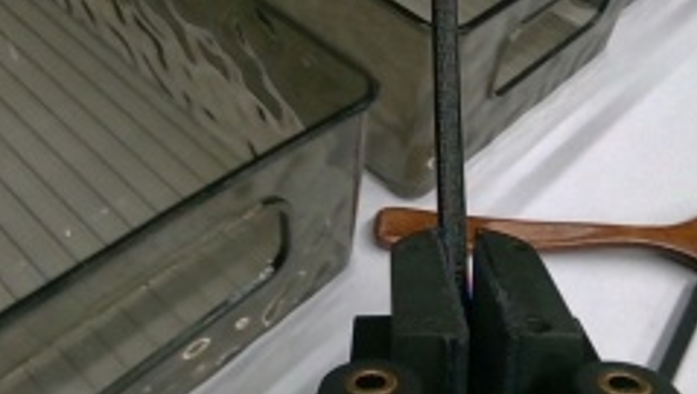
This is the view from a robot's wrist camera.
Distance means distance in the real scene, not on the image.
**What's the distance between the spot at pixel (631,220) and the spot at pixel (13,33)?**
26.9 centimeters

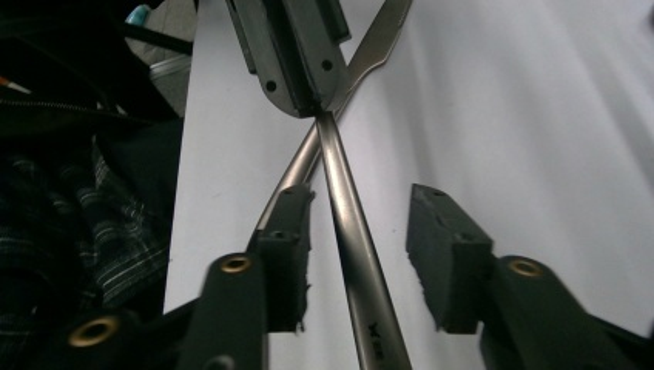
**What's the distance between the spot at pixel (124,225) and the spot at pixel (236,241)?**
19.9 centimeters

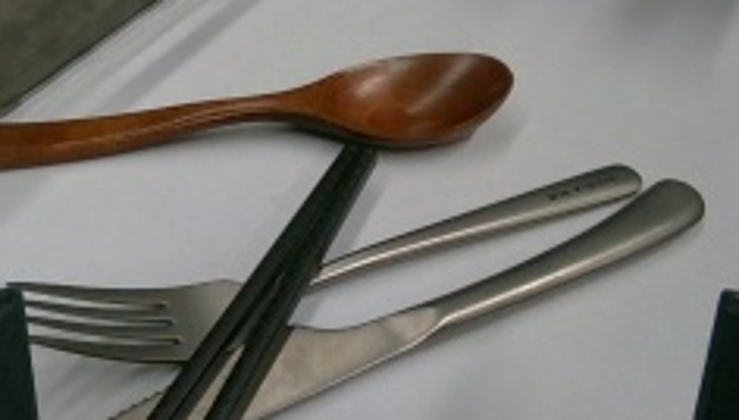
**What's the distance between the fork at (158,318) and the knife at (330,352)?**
4.5 centimeters

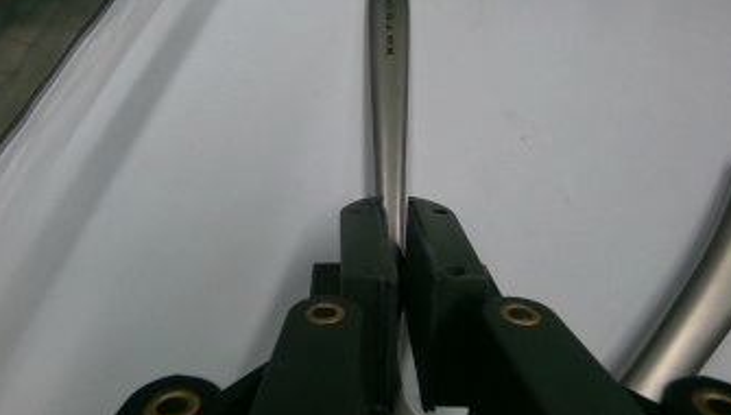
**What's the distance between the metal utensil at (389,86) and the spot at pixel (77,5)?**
9.3 centimeters

